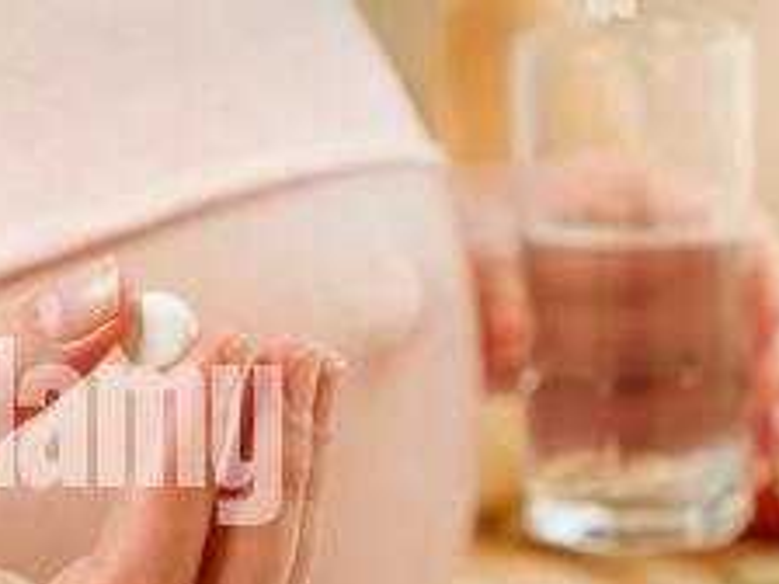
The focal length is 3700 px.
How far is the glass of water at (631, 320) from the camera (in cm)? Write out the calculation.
Edge pixels: (631, 19), (635, 555)
Real size ≈ 12.9 cm
Size in the image = sqrt((635 - 631)^2 + (555 - 19)^2) = 536 px
Distance = focal length * real size / size in the image = 3700 * 12.9 / 536 = 89.0 cm
